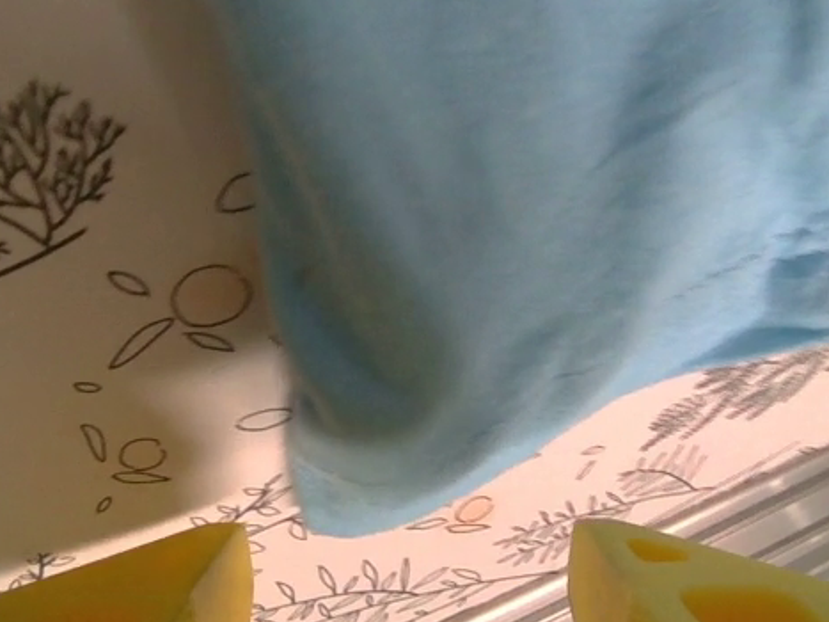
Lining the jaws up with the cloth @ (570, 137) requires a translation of 0.02 meters to the right and 0.05 meters up.
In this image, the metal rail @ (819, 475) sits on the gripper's right.
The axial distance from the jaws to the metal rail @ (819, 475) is 0.08 meters.
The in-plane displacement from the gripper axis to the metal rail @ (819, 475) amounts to 0.11 meters to the right and 0.05 meters down.
